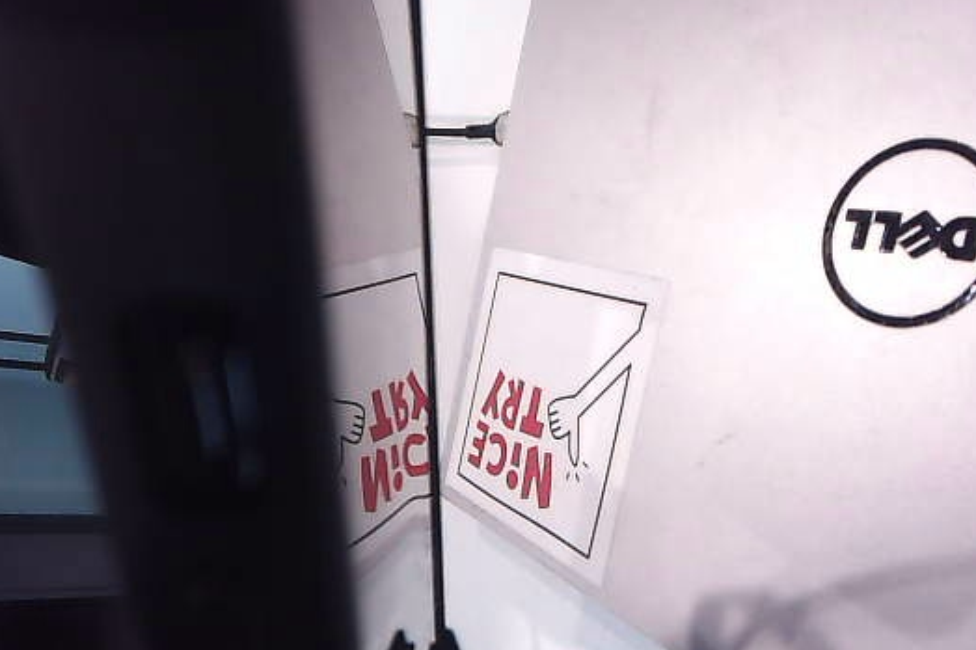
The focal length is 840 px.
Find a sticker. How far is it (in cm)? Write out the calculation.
Pixel: (567, 332)
Edge pixels: (520, 536), (579, 267)
Size in the image = √((579 - 520)² + (536 - 267)²) = 275 px
True size ≈ 9.0 cm
Depth = focal length × true size / size in the image = 840 × 9.0 / 275 = 27.5 cm
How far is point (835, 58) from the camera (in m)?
0.199
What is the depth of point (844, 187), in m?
0.193
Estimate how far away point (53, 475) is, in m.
3.048
